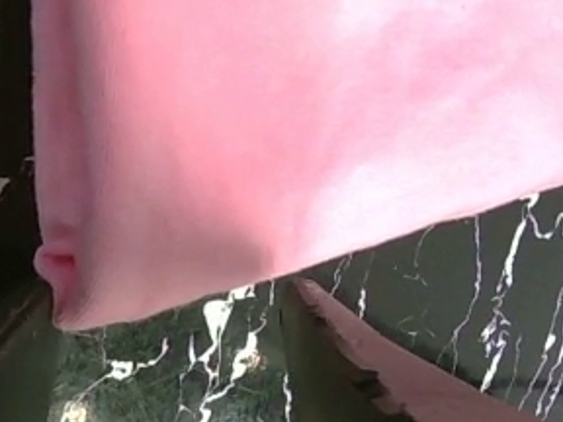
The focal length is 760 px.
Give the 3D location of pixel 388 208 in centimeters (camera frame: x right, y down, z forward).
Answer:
(2.4, -0.1, 18.0)

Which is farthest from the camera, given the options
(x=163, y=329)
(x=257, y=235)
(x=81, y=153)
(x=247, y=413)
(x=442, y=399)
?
(x=247, y=413)

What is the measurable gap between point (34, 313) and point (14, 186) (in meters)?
0.03

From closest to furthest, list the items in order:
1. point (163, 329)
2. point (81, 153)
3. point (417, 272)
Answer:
point (81, 153) → point (163, 329) → point (417, 272)

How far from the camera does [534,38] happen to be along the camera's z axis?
202 millimetres

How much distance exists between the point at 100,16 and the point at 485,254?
0.18 metres

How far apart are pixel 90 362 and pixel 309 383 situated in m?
0.07

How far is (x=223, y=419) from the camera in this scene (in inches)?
7.90

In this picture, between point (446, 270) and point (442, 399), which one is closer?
point (442, 399)

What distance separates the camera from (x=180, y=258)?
14.0cm

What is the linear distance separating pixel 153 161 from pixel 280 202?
1.36 inches

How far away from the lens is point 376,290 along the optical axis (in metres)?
0.23

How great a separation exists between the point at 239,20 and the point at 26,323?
2.49 inches

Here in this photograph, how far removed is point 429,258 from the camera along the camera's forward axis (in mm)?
239

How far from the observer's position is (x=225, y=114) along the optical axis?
138 millimetres

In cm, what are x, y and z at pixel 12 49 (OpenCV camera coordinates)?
(-4.6, -2.8, 12.5)

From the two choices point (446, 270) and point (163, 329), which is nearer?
point (163, 329)

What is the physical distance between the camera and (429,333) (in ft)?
0.84

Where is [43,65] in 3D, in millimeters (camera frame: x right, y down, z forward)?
(-39, -24, 121)

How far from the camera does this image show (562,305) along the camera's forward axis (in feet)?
1.04

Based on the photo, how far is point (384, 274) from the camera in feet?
0.74

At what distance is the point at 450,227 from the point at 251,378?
0.08 meters

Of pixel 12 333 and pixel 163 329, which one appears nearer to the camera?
pixel 12 333
